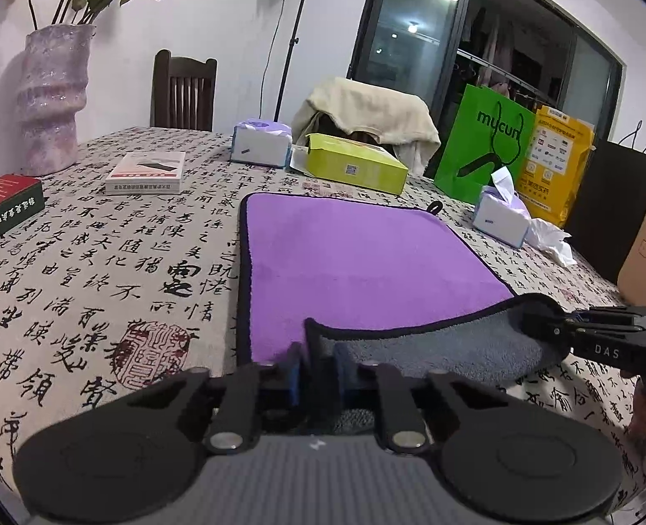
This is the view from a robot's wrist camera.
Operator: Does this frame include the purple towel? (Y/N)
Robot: Y
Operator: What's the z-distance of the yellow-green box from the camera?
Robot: about 50.3 cm
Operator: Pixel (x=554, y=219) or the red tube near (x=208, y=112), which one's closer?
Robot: not in view
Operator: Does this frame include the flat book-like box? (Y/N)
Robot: Y
